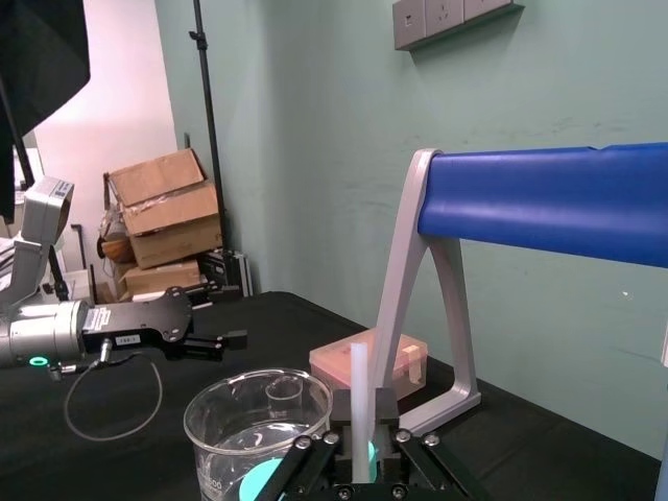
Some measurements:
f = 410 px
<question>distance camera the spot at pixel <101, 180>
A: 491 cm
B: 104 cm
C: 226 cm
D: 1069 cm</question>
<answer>C</answer>
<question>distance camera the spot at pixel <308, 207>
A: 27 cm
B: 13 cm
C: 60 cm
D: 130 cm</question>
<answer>D</answer>
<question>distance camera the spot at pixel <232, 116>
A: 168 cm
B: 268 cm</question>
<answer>A</answer>
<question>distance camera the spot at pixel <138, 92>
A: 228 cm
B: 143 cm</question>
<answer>A</answer>
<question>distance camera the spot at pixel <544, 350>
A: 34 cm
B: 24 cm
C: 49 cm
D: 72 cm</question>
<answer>D</answer>
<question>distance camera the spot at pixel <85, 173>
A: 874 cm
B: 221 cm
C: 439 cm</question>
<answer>B</answer>
